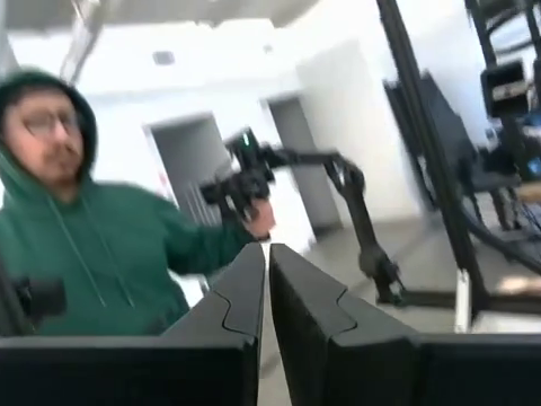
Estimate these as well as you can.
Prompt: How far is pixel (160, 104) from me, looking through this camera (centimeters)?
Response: about 392.5 cm

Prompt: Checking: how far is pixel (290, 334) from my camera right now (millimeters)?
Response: about 83 mm

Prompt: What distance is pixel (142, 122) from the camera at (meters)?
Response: about 3.813 m

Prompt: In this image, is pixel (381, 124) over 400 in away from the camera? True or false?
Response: false

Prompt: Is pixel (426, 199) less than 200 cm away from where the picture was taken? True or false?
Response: false

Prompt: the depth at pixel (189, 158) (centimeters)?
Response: about 413.2 cm

